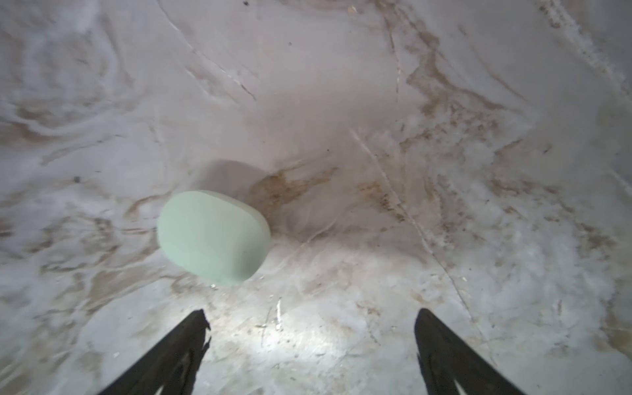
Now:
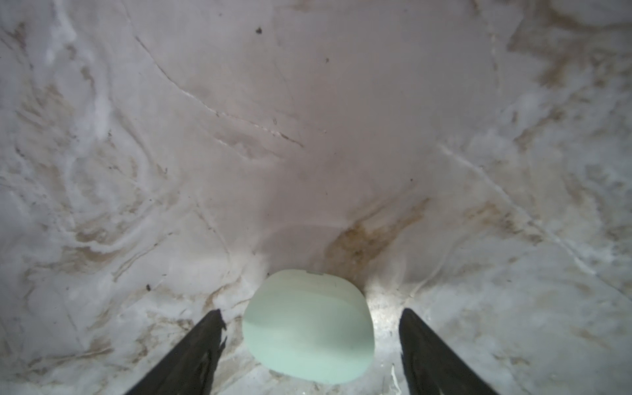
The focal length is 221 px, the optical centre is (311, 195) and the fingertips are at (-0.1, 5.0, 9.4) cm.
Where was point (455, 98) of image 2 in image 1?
[368, 102]
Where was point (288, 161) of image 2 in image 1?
[240, 106]
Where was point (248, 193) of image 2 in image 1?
[199, 121]
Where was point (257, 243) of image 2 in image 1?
[195, 166]
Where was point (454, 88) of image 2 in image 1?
[369, 95]
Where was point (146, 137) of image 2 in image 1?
[124, 46]
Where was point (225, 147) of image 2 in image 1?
[192, 79]
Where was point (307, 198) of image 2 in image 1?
[247, 140]
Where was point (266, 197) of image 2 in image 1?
[214, 129]
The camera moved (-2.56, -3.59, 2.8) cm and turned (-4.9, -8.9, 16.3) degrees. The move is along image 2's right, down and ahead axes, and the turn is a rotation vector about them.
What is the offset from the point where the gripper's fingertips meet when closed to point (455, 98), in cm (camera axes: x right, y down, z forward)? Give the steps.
In image 1: (368, 102)
Lens distortion: small
Corrected for the turn = (368, 102) rotated by (4.9, 8.9, -16.3) degrees = (375, 55)
Disparity in x = 375 - 455 = -80 px
Pixels from centre = 375 - 311 = 64 px
Depth = (focal length * move right - pixels from centre * move ahead) / disparity = (221 * (-2.56) - 64 * 2.8) / (-80) = (-565.76 - 179.2) / (-80) = -744.96 / (-80) = 9.3 cm
Right of the camera: about 6.1 cm
Down from the camera: about -3.8 cm
From the fingertips = (right, down, depth) - fingertips = (6.1, -3.8, 9.3) - (-0.1, 5.0, 9.4) = (6.2, -8.8, -0.1) cm
Would the fingertips close on that exact spot? no
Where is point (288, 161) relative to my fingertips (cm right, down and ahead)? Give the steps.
In image 1: (240, 106)
Lens distortion: small, but non-square pixels can throw off triangulation
Depth by eye: about 11.1 cm
Right of the camera = (x - centre x) * depth / focal length = (288 - 311) * 11.1 / 221 = -1.2 cm
Down from the camera = (y - centre y) * depth / focal length = (161 - 195) * 11.1 / 221 = -1.7 cm
From the fingertips = (right, down, depth) - fingertips = (-1.2, -1.7, 11.1) - (-0.1, 5.0, 9.4) = (-1.1, -6.7, 1.7) cm
Would the fingertips close on that exact spot? no
